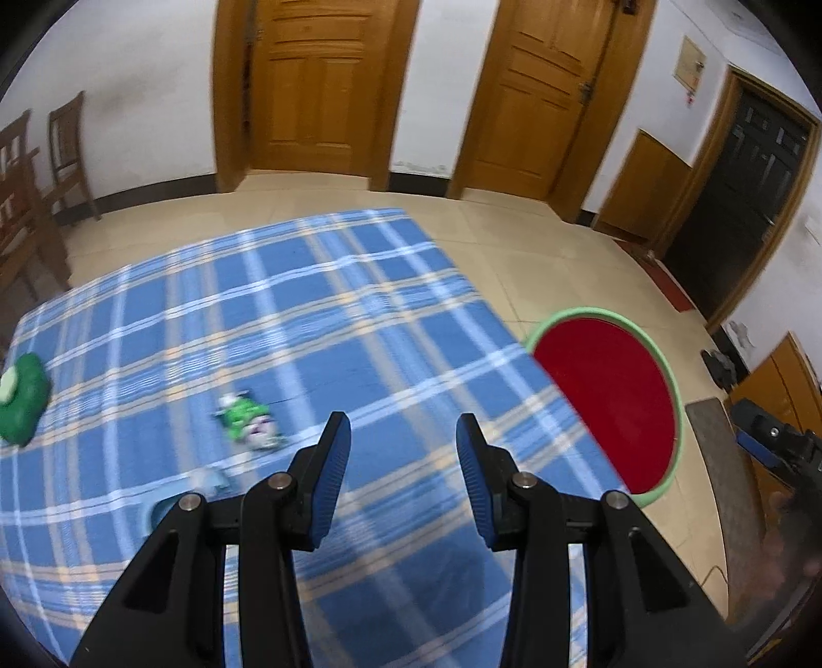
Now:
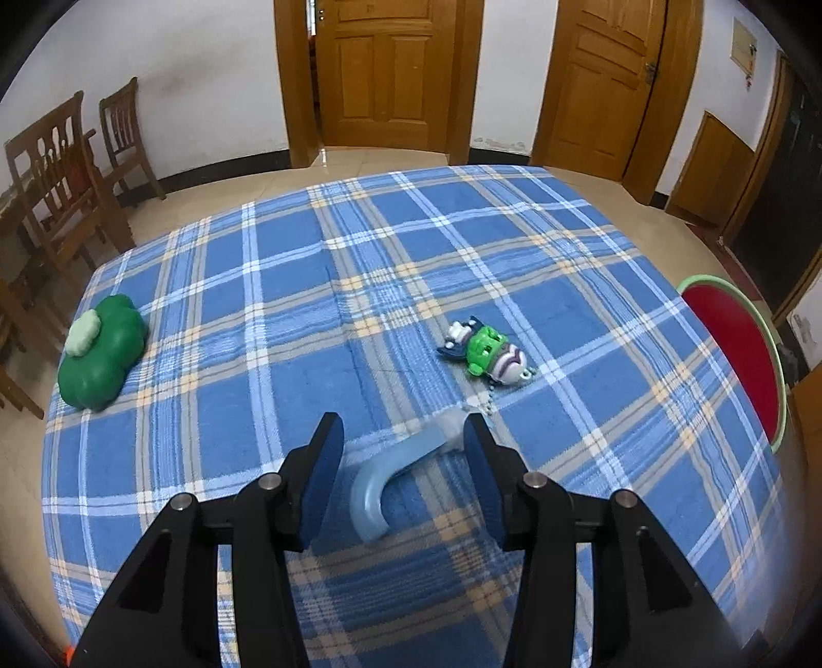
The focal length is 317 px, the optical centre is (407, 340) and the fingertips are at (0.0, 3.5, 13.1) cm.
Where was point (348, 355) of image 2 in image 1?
[160, 415]
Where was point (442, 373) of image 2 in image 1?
[216, 434]
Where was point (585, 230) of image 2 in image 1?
[412, 279]
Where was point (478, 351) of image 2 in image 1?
[232, 421]
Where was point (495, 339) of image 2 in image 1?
[249, 410]
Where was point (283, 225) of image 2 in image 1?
[143, 292]
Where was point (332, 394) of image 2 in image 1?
[147, 445]
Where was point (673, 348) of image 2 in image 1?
[480, 406]
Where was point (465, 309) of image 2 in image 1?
[250, 376]
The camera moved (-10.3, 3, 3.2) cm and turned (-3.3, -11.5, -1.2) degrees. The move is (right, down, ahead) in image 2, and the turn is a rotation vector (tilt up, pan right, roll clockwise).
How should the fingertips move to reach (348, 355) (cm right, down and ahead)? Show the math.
Match in image 1: (160, 415)
Lens distortion: too large to triangulate
Estimated depth ≈ 16.7 cm
Right of the camera = (x - centre x) × depth / focal length = (348 - 407) × 16.7 / 317 = -3.1 cm
Down from the camera = (y - centre y) × depth / focal length = (355 - 340) × 16.7 / 317 = 0.8 cm
Offset = (right, down, depth) - fingertips = (-3.1, 0.8, 16.7) - (0.0, 3.5, 13.1) = (-3.1, -2.7, 3.6) cm
Between the fingers? no
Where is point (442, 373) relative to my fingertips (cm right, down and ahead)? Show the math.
Match in image 1: (216, 434)
Lens distortion: too large to triangulate
Estimated depth ≈ 16.2 cm
Right of the camera = (x - centre x) × depth / focal length = (442 - 407) × 16.2 / 317 = 1.8 cm
Down from the camera = (y - centre y) × depth / focal length = (373 - 340) × 16.2 / 317 = 1.7 cm
Offset = (right, down, depth) - fingertips = (1.8, 1.7, 16.2) - (0.0, 3.5, 13.1) = (1.8, -1.8, 3.1) cm
Between the fingers? no
